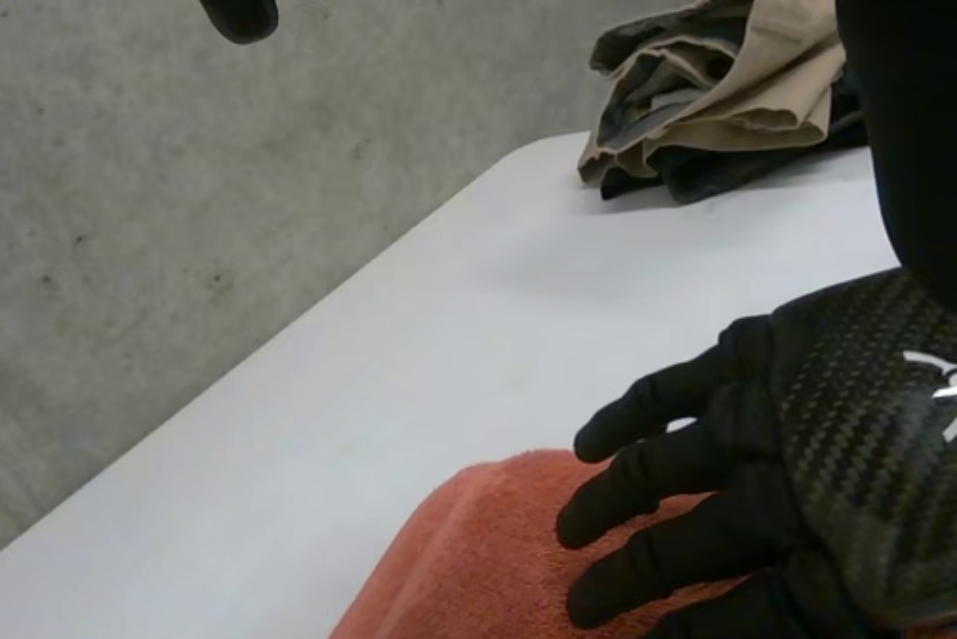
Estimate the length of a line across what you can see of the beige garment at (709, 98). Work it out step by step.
True size ≈ 11.1 cm
Edge pixels: (691, 7), (720, 149)
Size in pixels = √((720 − 691)² + (149 − 7)²) = 145 px
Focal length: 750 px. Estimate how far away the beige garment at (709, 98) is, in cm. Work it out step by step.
Distance = focal length × true size ÷ size in pixels = 750 × 11.1 ÷ 145 = 57.4 cm
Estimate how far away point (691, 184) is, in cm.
59.7
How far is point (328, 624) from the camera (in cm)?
33.8
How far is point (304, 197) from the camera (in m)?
0.756
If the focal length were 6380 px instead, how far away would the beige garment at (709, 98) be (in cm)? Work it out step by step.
Distance = focal length × true size ÷ size in pixels = 6380 × 11.1 ÷ 145 = 488.4 cm
